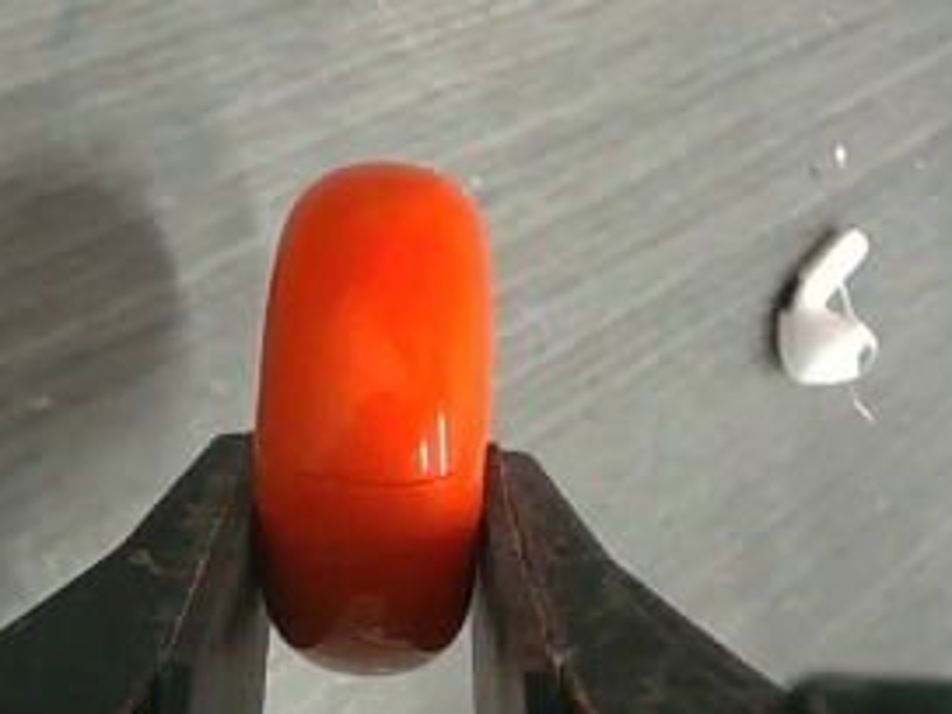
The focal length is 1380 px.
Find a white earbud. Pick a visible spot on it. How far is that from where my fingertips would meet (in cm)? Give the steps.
Where the fingertips would meet: pixel (358, 470), depth ≈ 14.9 cm
White earbud: pixel (824, 344), depth ≈ 24.7 cm
Forward = object depth − fingertip depth = 24.7 − 14.9 = 9.8 cm
Right of the fingertips ≈ 8.2 cm
Down from the fingertips ≈ -1.1 cm
Total distance = √(forward² + right² + down²) = √(9.8² + 8.2² + (-1.1)²) = 12.8 cm
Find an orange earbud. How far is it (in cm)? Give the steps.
Position in the image: (372, 411)
Edge pixels: (364, 670), (383, 167)
Apparent span = √((383 − 364)² + (670 − 167)²) = 503 px
True span ≈ 4.5 cm
Distance = focal length × true span / apparent span = 1380 × 4.5 / 503 = 12.3 cm
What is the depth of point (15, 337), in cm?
16.2
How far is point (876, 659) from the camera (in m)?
0.283
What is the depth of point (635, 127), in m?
0.224
